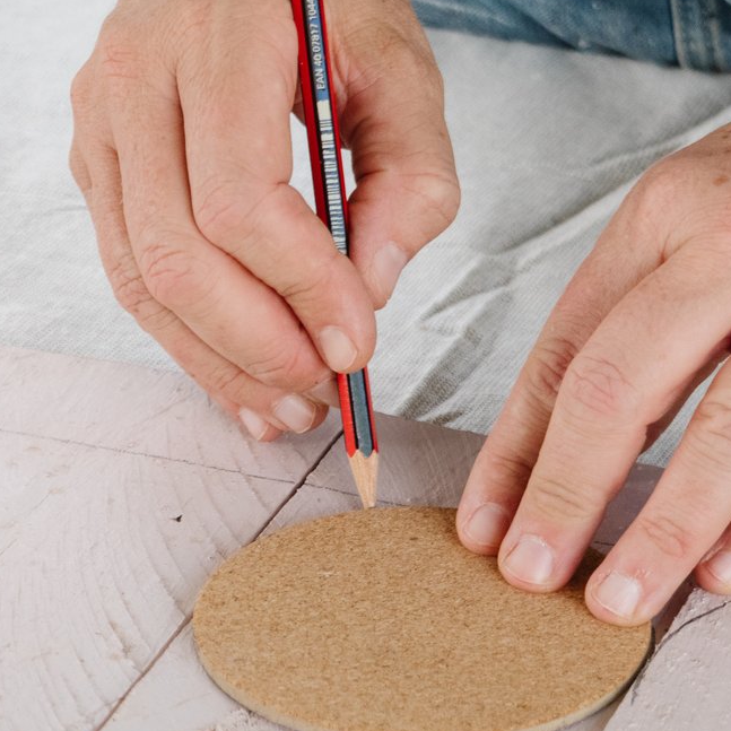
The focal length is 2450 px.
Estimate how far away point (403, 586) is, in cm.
54.5
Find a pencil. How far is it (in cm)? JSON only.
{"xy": [323, 122], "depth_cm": 56.2}
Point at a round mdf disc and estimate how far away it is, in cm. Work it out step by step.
Pixel: (405, 637)
Opposite edges: (194, 610), (635, 668)
Size in the image = √((635 - 194)² + (668 - 610)²) = 445 px
Actual size ≈ 9.6 cm
Distance = focal length × actual size / size in the image = 2450 × 9.6 / 445 = 52.9 cm
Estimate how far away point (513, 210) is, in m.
0.72
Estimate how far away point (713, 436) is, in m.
0.53
